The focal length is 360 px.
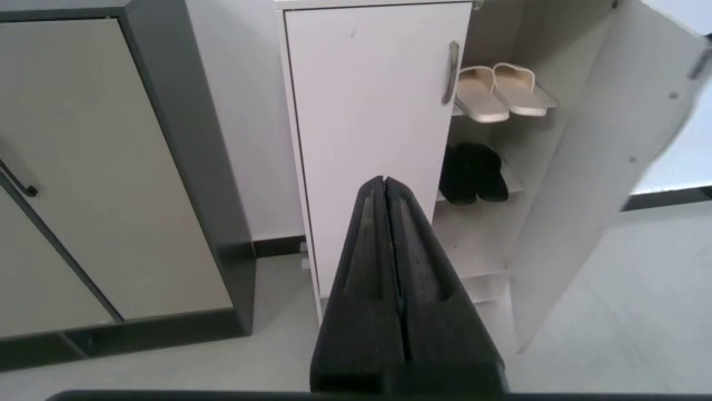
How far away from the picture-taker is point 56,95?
0.43 metres

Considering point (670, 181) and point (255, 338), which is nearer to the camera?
point (255, 338)

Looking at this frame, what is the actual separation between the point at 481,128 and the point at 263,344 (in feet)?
2.32

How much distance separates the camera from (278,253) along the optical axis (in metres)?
1.02

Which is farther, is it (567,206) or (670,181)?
(670,181)

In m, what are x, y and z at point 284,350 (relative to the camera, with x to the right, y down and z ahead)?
(-0.161, 0.329, 0.823)

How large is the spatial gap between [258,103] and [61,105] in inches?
13.72

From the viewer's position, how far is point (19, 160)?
1.580 ft

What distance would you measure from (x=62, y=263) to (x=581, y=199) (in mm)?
858

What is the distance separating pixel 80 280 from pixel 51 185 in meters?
0.21

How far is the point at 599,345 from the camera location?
833 millimetres

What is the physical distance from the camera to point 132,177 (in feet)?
1.72

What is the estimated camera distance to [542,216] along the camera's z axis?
2.234 feet

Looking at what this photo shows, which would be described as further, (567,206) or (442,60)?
(567,206)

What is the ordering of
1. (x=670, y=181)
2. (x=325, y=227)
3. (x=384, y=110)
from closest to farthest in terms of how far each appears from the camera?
(x=384, y=110), (x=325, y=227), (x=670, y=181)

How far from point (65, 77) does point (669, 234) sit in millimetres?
1424

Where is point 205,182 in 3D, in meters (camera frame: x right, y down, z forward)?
(-0.257, -0.040, 0.621)

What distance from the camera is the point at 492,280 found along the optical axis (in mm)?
871

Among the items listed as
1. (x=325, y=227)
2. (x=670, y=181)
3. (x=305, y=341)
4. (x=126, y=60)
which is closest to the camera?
(x=126, y=60)

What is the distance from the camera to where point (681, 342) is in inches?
33.15

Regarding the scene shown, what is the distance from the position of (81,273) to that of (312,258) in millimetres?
402

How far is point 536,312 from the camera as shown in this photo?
73.9 centimetres

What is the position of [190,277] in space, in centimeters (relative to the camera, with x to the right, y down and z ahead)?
(-30.9, 13.6, 68.0)
